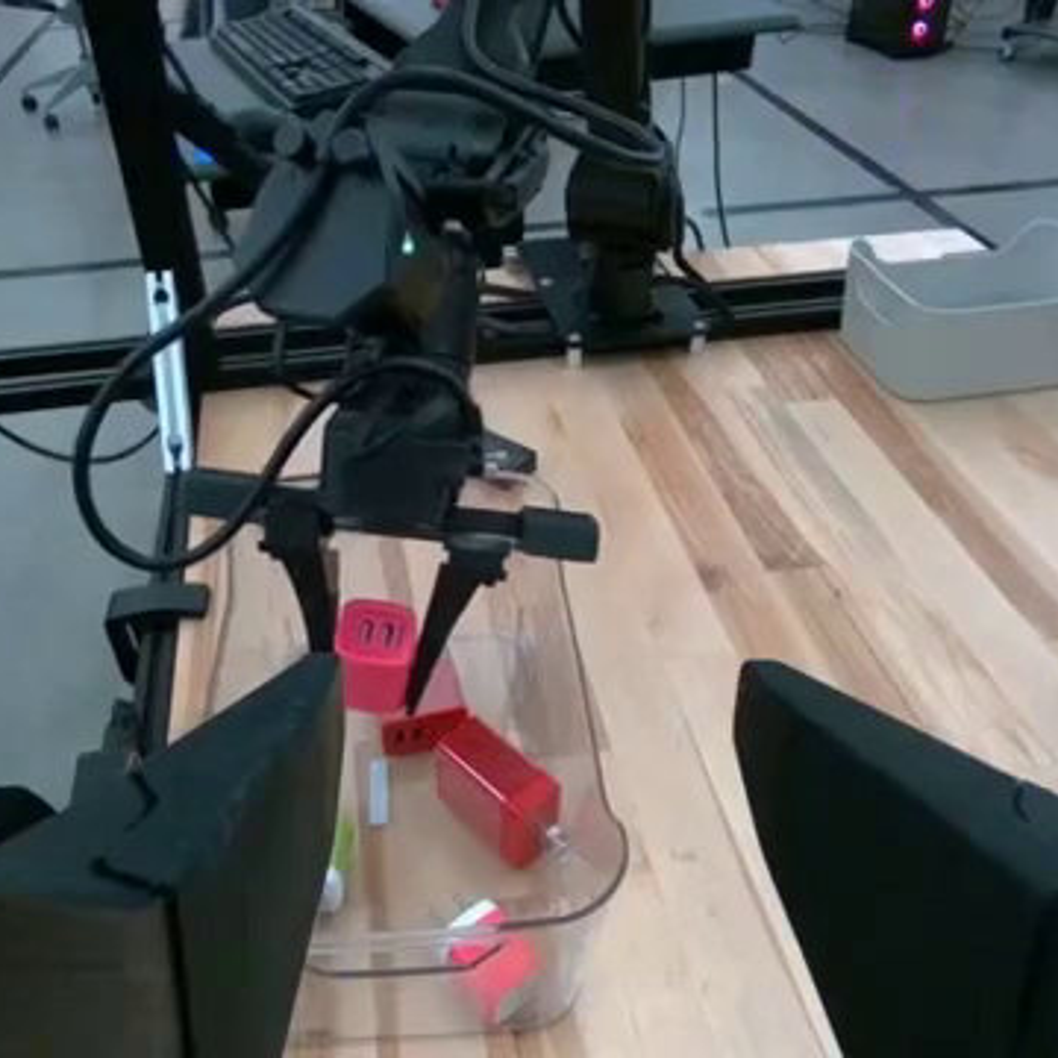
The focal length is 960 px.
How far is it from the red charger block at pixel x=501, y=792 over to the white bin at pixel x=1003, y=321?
About 54.7 cm.

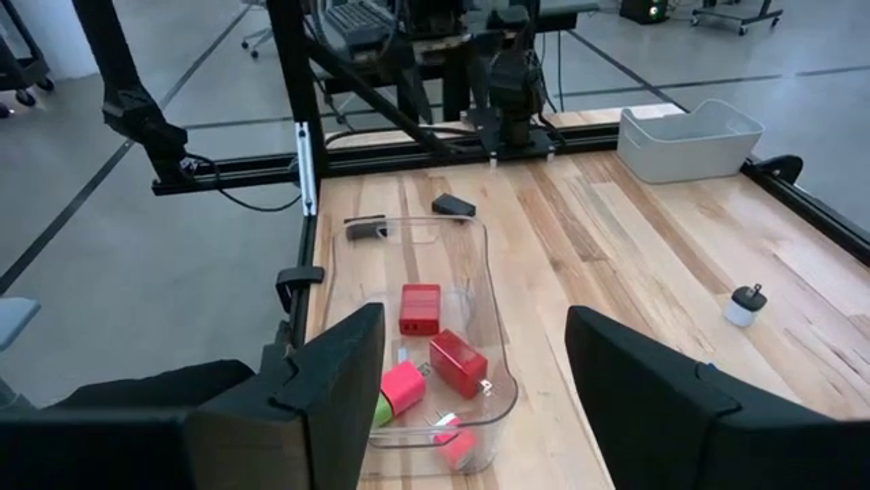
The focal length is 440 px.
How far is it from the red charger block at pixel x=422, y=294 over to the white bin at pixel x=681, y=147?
About 49.3 cm.

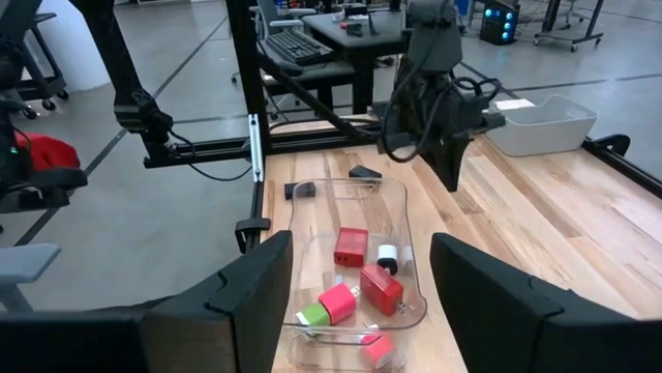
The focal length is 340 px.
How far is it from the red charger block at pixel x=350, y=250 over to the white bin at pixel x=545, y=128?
About 52.3 cm.

